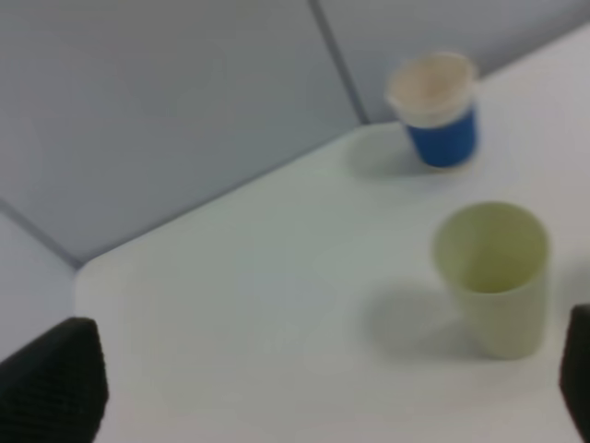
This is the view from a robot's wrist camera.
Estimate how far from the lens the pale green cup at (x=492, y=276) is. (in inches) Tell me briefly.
It's 14.9 inches away.
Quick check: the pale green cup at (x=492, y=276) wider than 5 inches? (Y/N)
N
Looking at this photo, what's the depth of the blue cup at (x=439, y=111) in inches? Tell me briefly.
Depth: 18.5 inches.
